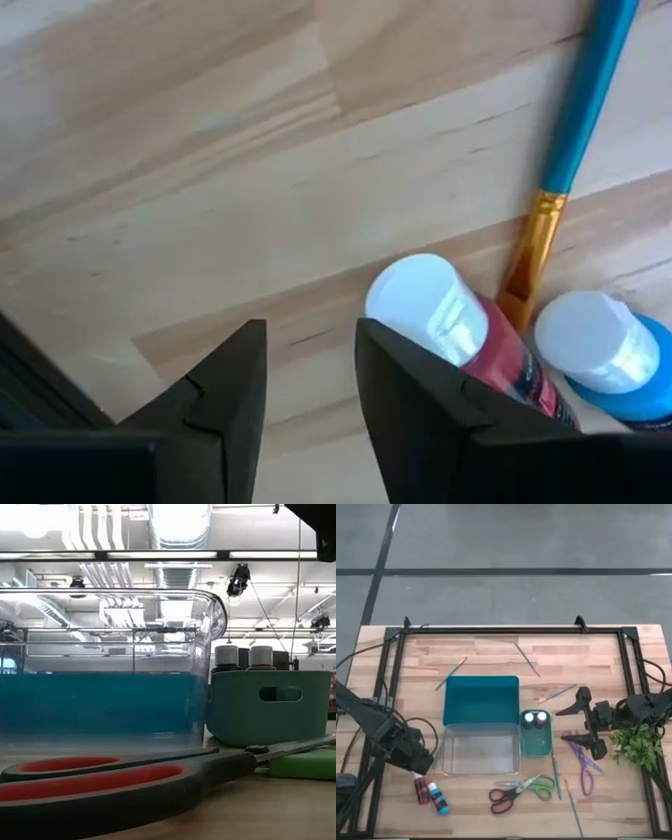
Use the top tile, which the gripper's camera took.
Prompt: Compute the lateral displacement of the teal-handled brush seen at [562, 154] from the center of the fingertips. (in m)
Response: 0.063m right.

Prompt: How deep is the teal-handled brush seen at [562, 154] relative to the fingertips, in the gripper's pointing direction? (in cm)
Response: 1.9cm.

